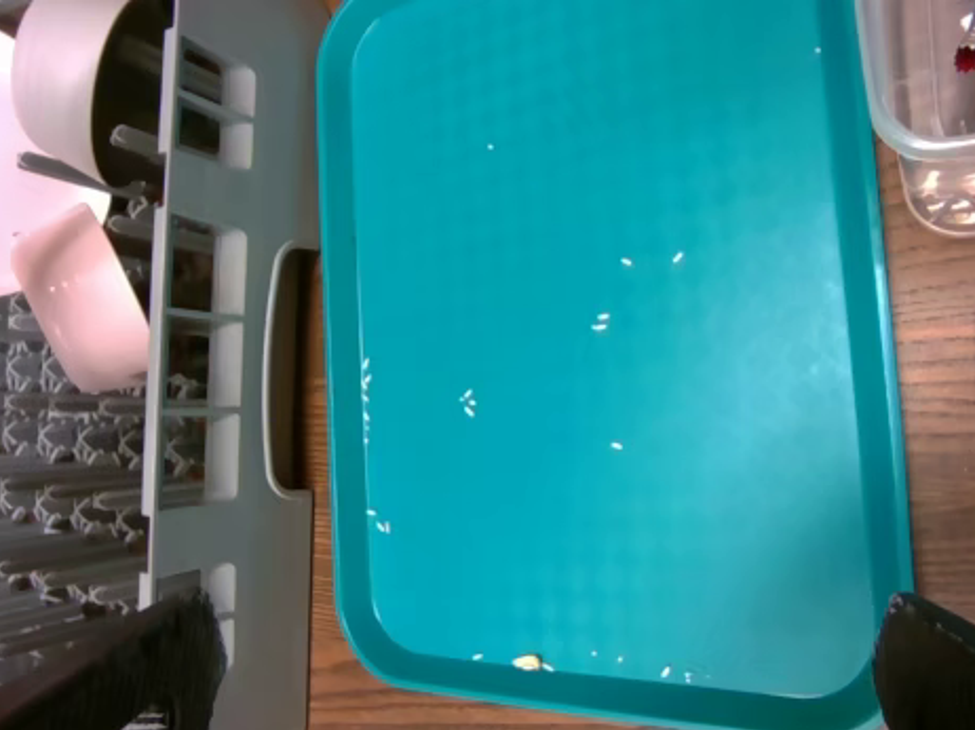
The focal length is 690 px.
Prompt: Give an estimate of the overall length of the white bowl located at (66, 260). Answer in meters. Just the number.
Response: 0.100

